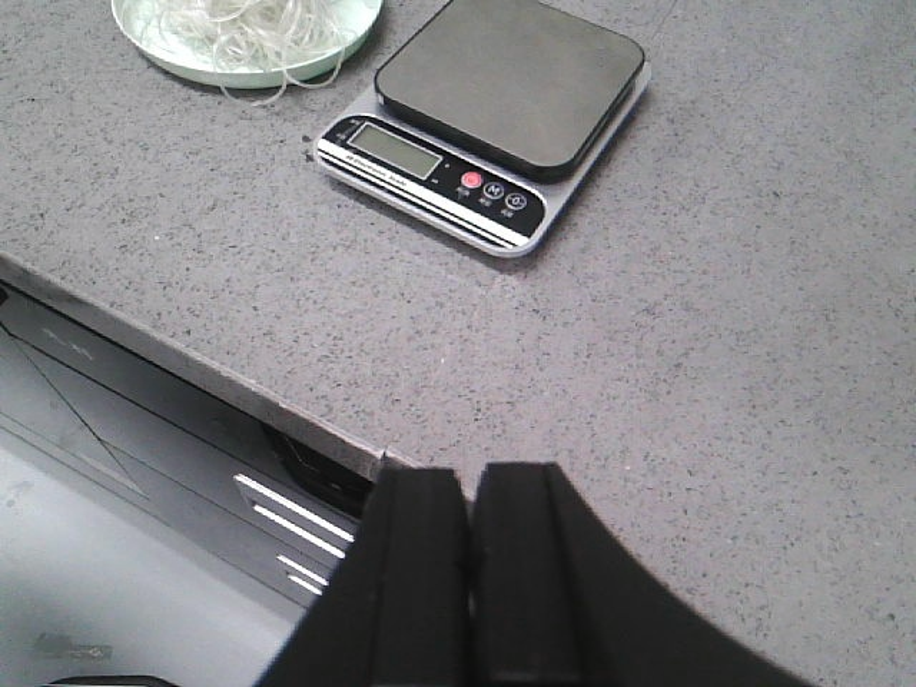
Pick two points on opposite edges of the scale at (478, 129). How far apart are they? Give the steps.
Real span ~ 14.1 cm
Edge pixels: (400, 52), (585, 177)
Span in the image = sqrt((585 - 400)**2 + (177 - 52)**2) = 223 px
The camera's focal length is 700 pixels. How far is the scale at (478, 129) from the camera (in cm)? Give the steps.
Distance = focal length * real span / span in the image = 700 * 14.1 / 223 = 44.3 cm
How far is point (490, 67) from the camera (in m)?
0.442
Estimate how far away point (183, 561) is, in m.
1.132
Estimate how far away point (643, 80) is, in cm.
46.7
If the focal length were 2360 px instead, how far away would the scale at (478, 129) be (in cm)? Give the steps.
Distance = focal length * real span / span in the image = 2360 * 14.1 / 223 = 149.2 cm
